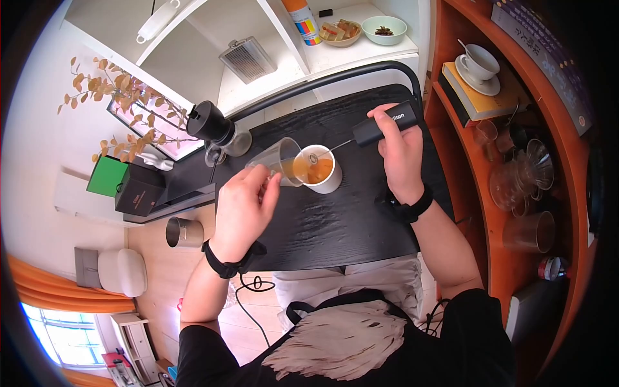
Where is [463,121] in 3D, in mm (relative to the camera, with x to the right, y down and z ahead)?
(424, -176, 364)

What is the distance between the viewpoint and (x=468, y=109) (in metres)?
0.322

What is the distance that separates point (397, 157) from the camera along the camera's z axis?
222mm

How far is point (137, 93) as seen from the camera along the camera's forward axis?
1.678 ft

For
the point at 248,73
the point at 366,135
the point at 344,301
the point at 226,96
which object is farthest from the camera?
the point at 226,96

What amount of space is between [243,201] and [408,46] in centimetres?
58.5

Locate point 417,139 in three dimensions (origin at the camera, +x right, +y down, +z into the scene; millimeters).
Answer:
(157, -67, 228)

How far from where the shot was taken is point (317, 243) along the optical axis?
406 millimetres

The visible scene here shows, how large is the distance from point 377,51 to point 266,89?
35.1 centimetres

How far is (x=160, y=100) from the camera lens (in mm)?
634

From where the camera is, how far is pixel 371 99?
1.401ft

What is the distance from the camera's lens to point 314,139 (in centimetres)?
46.2

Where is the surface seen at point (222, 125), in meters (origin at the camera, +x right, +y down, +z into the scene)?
(-0.189, -0.151, 0.434)

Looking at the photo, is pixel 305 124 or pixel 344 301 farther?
pixel 305 124

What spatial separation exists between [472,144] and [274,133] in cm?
54.3

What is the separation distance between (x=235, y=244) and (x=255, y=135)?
361 millimetres

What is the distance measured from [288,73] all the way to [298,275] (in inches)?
23.66

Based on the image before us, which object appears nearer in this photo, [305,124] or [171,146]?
[305,124]

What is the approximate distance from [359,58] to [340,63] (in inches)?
2.19

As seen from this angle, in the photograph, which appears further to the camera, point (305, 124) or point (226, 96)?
point (226, 96)

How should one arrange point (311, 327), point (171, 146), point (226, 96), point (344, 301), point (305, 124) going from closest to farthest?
point (311, 327) < point (344, 301) < point (305, 124) < point (226, 96) < point (171, 146)

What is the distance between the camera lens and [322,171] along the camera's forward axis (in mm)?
425

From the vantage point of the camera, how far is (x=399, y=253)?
0.341 meters
